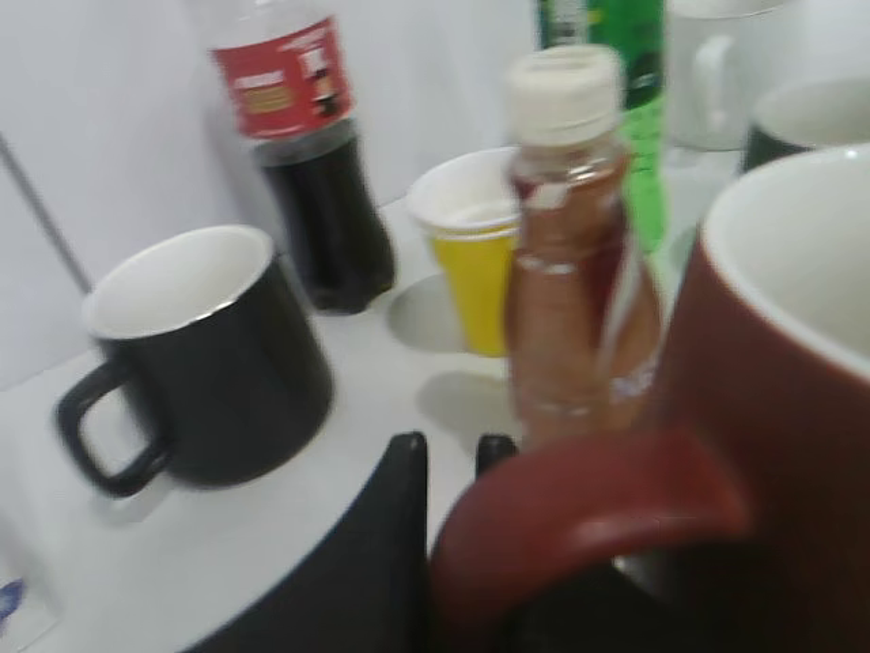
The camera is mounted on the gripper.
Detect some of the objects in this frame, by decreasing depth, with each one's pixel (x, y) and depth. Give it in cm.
- white mug: [723, 56]; 42.2 cm
- yellow paper cup: [466, 207]; 32.6 cm
- black mug: [808, 116]; 32.4 cm
- cola bottle: [280, 63]; 30.6 cm
- green bottle: [632, 27]; 29.7 cm
- black mug: [207, 339]; 26.3 cm
- white mug: [27, 611]; 25.0 cm
- brown bottle with white cap: [583, 321]; 20.8 cm

